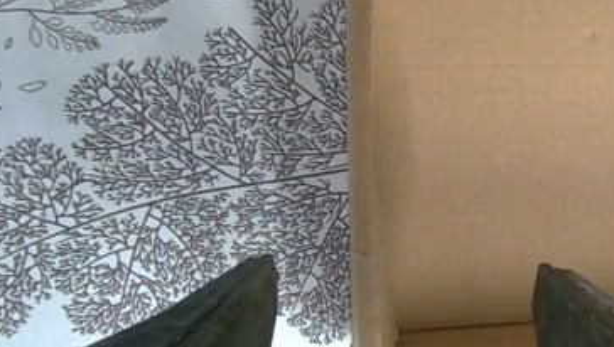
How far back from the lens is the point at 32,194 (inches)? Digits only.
8.2
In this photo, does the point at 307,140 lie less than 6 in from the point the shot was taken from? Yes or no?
No.
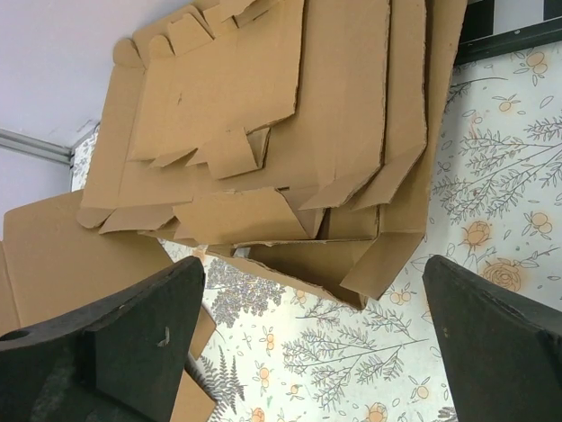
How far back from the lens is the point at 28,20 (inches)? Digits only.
24.7
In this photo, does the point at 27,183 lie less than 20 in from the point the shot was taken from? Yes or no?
No.
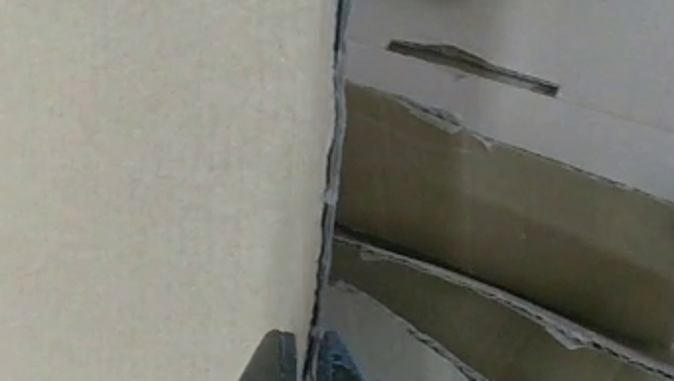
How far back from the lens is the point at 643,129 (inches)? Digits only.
10.0
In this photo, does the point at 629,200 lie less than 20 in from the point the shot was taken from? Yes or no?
Yes.
